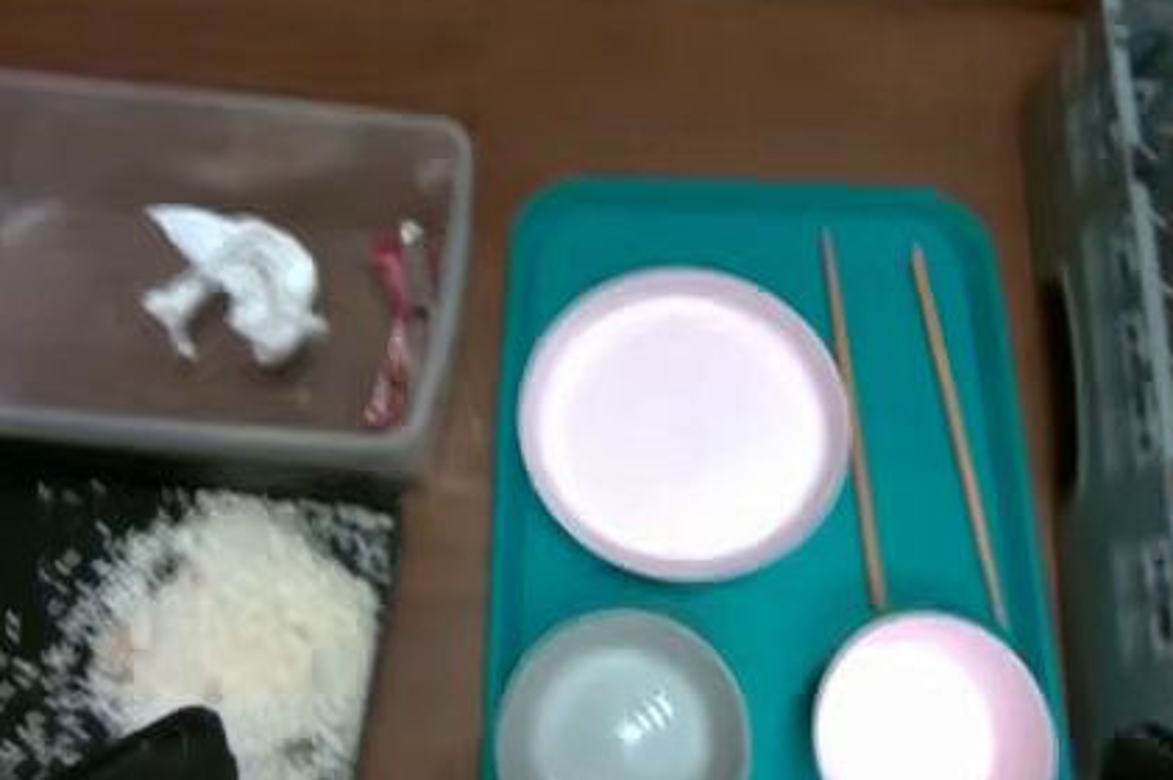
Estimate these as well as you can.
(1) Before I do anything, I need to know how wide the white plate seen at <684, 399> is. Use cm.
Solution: ~18.6 centimeters
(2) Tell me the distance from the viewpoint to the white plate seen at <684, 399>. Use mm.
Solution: ~532 millimeters
